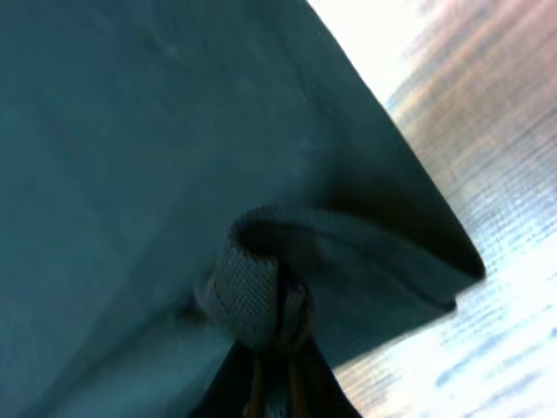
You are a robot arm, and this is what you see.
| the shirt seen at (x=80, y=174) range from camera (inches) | 6.4 |
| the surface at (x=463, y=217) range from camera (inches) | 5.1 |
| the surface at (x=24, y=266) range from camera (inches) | 7.5 |
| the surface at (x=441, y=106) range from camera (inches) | 4.7 |
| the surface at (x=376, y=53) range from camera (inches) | 4.7 |
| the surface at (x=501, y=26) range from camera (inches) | 4.3 |
